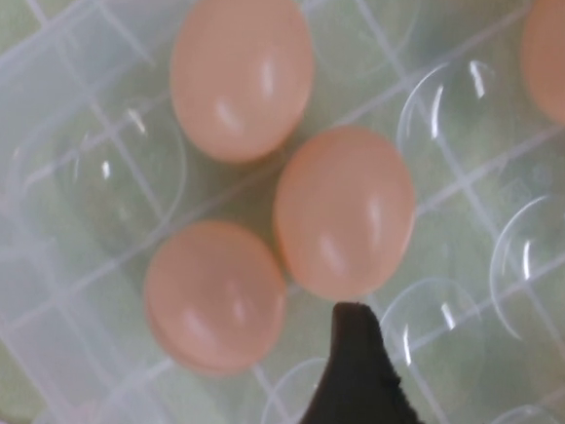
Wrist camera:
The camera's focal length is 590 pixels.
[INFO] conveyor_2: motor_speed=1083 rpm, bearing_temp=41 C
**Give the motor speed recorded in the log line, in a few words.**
1083 rpm

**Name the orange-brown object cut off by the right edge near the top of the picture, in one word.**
Egg

**Let me know the depth of the spot at pixel (297, 146). Answer in centimetres.**
Maybe 20.3 centimeters.

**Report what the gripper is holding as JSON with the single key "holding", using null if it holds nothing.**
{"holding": null}

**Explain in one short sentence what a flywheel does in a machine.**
A flywheel stores rotational energy and helps keep a machine's speed steady.

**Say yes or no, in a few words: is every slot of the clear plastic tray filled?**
No, several are empty.

